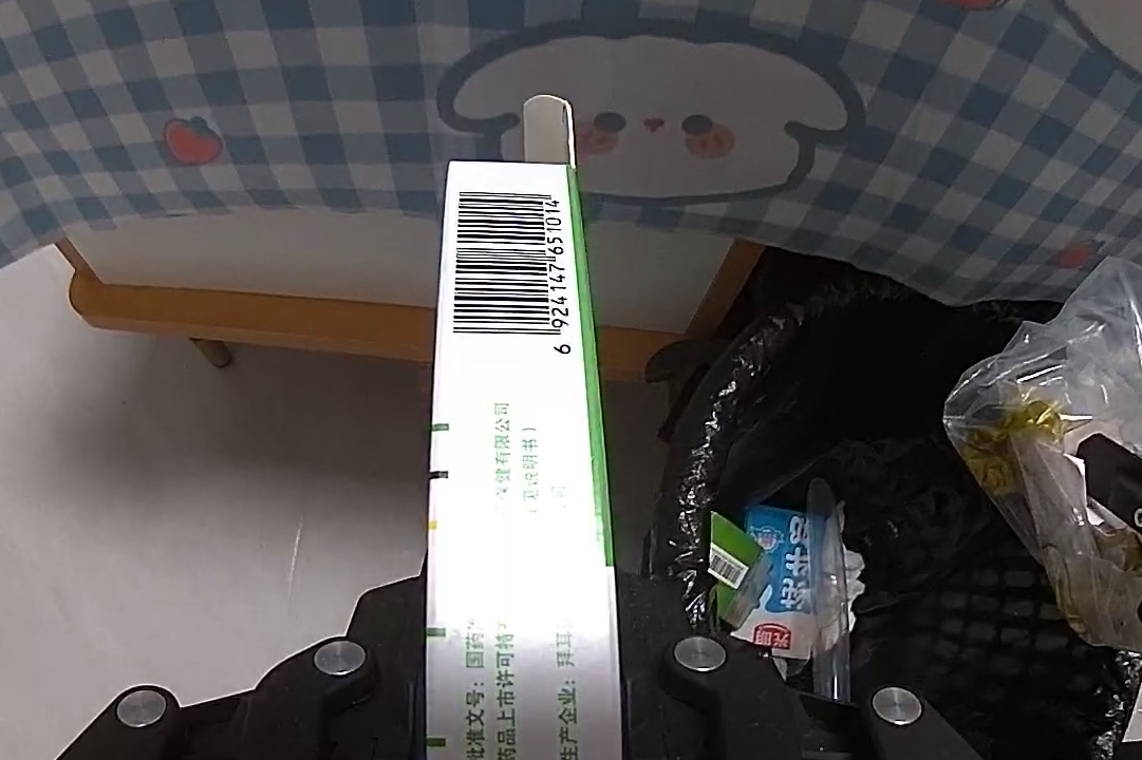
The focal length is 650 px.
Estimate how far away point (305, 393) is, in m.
0.52
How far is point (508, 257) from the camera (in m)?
0.09
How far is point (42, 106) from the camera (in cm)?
17.6
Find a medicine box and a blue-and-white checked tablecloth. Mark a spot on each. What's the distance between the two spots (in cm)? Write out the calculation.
Medicine box: at (517, 491), depth ≈ 7.3 cm
Blue-and-white checked tablecloth: at (331, 5), depth ≈ 15.2 cm
Difference across the image ≈ 12.6 cm
Depth difference = 15.2 − 7.3 = 7.9 cm
Total distance = √(difference across the image² + depth difference²) = √(12.6² + 7.9²) = 14.9 cm
